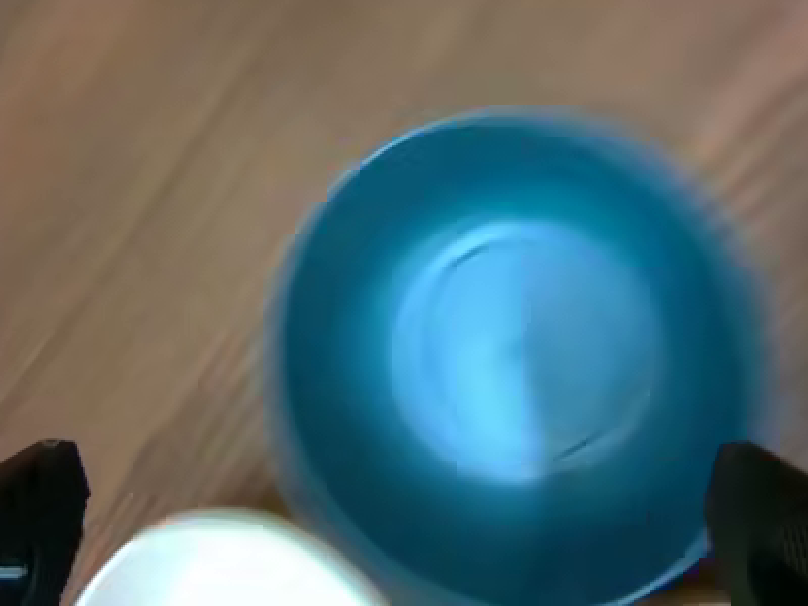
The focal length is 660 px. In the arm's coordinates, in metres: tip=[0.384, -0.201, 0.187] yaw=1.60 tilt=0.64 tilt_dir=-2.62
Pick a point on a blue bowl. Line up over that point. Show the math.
Blue bowl: at (514, 354)
Going straight down, the gripper lands at: (538, 381)
Offset right in the picture ≈ -0.010 m
Offset up in the picture ≈ 0.011 m
Picture right, in the arm's axes = (cos(yaw), sin(yaw)) = (cos(1.60), sin(1.60)) = (-0.029, 1.000)
Picture up, in the arm's axes = (-sin(yaw), cos(yaw)) = (-1.000, -0.029)
Move = offset right * picture right + offset up * picture up = -0.010 * (-0.029, 1.000) + 0.011 * (-1.000, -0.029) = (-0.011, -0.010) m
New position = tip + move = (0.384, -0.201) + (-0.011, -0.010) = (0.373, -0.211) m
Distance to move = sqrt((-0.011)^2 + (-0.010)^2) = 0.015 m
Already lined up (within 0.02 m)? 0.015 < 0.02, so yes
